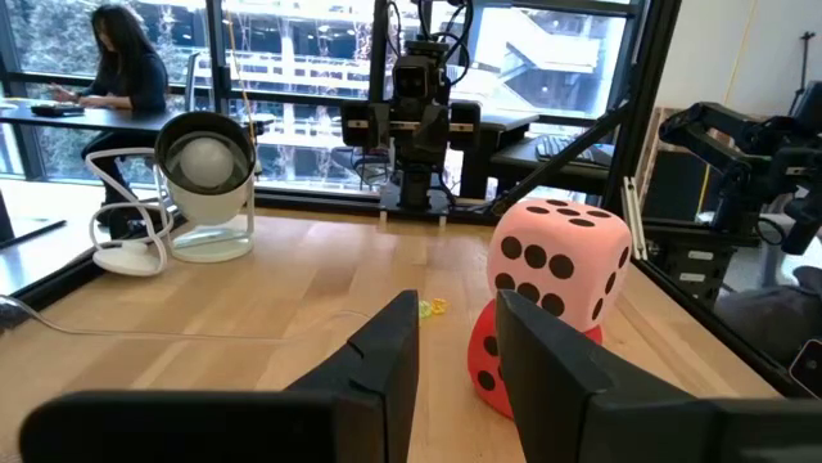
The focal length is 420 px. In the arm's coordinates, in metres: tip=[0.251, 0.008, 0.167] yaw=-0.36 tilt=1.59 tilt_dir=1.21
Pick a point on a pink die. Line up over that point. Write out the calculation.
Pink die: pixel (560, 242)
Going straight down, the gripper lands: below the picture
Offset right in the picture ≈ 0.090 m
Offset up in the picture ≈ 0.162 m
Picture right, in the arm's axes = (cos(yaw), sin(yaw)) = (cos(-0.36), sin(-0.36)) = (0.936, -0.352)
Picture up, in the arm's axes = (-sin(yaw), cos(yaw)) = (0.352, 0.936)
Move = offset right × picture right + offset up × picture up = 0.090 × (0.936, -0.352) + 0.162 × (0.352, 0.936) = (0.141, 0.120) m
New position = tip + move = (0.251, 0.008) + (0.141, 0.120) = (0.392, 0.128) m
Distance to move = √(0.141² + 0.120²) = 0.185 m
Lined up before moving (within 0.02 m)? 0.185 ≥ 0.02, so no
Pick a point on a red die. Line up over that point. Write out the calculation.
Red die: pixel (483, 355)
Going straight down, the gripper lands: below the picture
Offset right in the picture ≈ 0.053 m
Offset up in the picture ≈ 0.174 m
Picture right, in the arm's axes = (cos(yaw), sin(yaw)) = (cos(-0.36), sin(-0.36)) = (0.936, -0.352)
Picture up, in the arm's axes = (-sin(yaw), cos(yaw)) = (0.352, 0.936)
Move = offset right × picture right + offset up × picture up = 0.053 × (0.936, -0.352) + 0.174 × (0.352, 0.936) = (0.111, 0.144) m
New position = tip + move = (0.251, 0.008) + (0.111, 0.144) = (0.362, 0.152) m
Distance to move = √(0.111² + 0.144²) = 0.182 m
Lined up before moving (within 0.02 m)? 0.182 ≥ 0.02, so no
